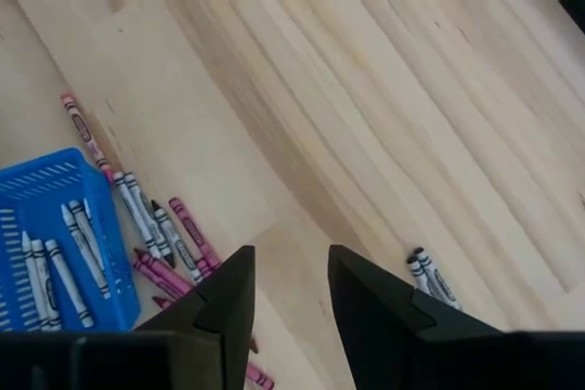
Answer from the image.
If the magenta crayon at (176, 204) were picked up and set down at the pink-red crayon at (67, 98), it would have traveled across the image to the left.
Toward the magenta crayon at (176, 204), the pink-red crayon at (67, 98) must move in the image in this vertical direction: down.
